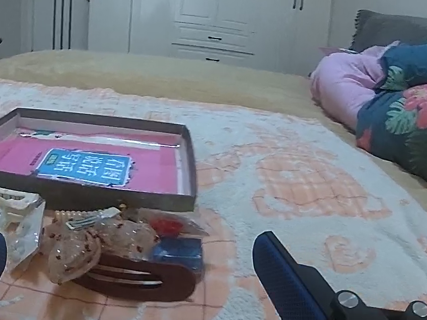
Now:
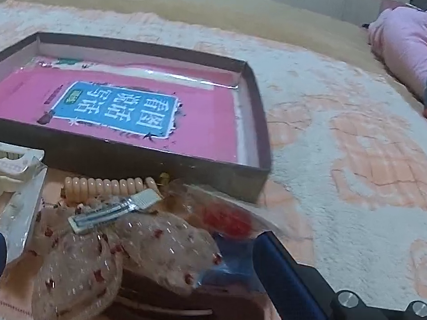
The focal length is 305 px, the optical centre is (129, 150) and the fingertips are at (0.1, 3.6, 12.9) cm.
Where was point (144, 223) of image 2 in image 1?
[111, 222]
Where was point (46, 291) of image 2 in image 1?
[57, 260]
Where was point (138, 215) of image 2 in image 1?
[107, 219]
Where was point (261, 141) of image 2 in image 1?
[193, 178]
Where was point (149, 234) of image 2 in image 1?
[114, 226]
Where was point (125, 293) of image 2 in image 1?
[103, 270]
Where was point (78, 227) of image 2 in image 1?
[72, 226]
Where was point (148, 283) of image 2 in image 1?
[117, 258]
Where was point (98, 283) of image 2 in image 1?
[88, 252]
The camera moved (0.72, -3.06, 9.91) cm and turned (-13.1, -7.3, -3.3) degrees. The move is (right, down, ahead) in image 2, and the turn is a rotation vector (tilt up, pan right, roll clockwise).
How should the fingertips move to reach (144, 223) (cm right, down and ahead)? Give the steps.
Match in image 1: (111, 222)
Lens distortion: small
With the camera's turn undone = (111, 222) rotated by (13.1, 7.3, 3.3) degrees = (148, 151)
Parallax in y = 151 − 223 = -72 px
Pixels from centre = 151 − 150 = 1 px
Depth = (focal length × move down − pixels from centre × move ahead) / parallax = (305 × (-3.06) − 1 × 9.91) / (-72) = (-933.3 − 9.91) / (-72) = -943.21 / (-72) = 13.1 cm
Right of the camera = (x − centre x) × depth / focal length = (144 − 129) × 13.1 / 305 = 0.6 cm
Down from the camera = (y − centre y) × depth / focal length = (223 − 150) × 13.1 / 305 = 3.1 cm
Offset = (right, down, depth) − fingertips = (0.6, 3.1, 13.1) − (0.1, 3.6, 12.9) = (0.5, -0.5, 0.2) cm
Between the fingers? yes
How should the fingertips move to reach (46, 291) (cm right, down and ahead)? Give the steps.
Match in image 1: (57, 260)
Lens distortion: noticeable, but triangulation still works here
With the camera's turn undone = (57, 260) rotated by (13.1, 7.3, 3.3) degrees = (96, 182)
Parallax in y = 182 − 291 = -109 px
Pixels from centre = 182 − 150 = 32 px
Depth = (focal length × move down − pixels from centre × move ahead) / parallax = (305 × (-3.06) − 32 × 9.91) / (-109) = (-933.3 − 317.12) / (-109) = -1250.42 / (-109) = 11.5 cm
Right of the camera ≈ -3.5 cm
Down from the camera ≈ 5.9 cm
Offset = (right, down, depth) − fingertips = (-3.5, 5.9, 11.5) − (0.1, 3.6, 12.9) = (-3.6, 2.3, -1.4) cm
Between the fingers? no
